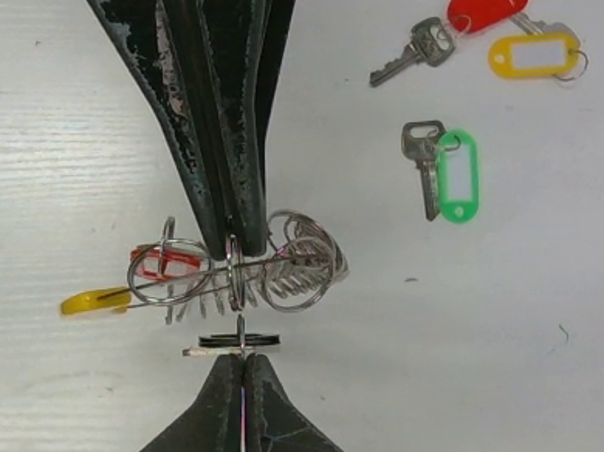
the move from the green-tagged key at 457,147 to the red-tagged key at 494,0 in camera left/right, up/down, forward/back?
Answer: right 21 mm, up 80 mm and forward 3 mm
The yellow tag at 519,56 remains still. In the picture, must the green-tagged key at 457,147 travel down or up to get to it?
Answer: up
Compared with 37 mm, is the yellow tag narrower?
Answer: yes
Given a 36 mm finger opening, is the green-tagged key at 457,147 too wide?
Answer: no
